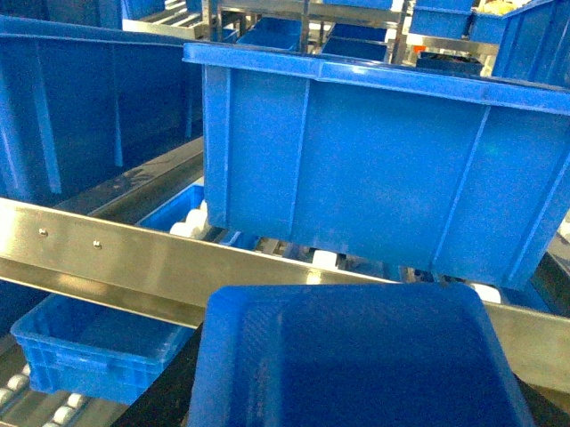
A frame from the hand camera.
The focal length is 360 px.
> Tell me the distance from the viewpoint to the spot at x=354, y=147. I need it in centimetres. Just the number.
29.7
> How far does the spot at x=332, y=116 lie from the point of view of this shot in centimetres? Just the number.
29.0
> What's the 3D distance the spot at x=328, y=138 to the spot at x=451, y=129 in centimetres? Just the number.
9.5
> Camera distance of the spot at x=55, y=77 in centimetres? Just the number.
33.2
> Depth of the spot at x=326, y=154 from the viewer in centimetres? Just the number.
30.4
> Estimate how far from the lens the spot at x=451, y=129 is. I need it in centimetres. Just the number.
27.5
